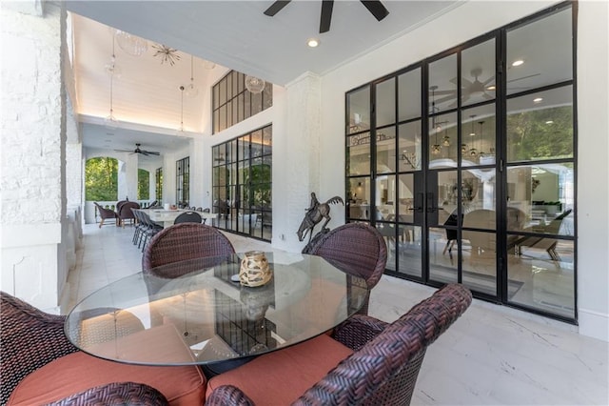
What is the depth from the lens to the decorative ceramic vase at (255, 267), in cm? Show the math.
Edge pixels: (254, 251), (254, 287)
True size parallel to the image plane ≈ 20.3 cm
Size in pixels = 287 - 251 = 36 px
Focal length ≈ 260 px
Depth = focal length * true size / size in pixels = 260 * 20.3 / 36 = 146.6 cm
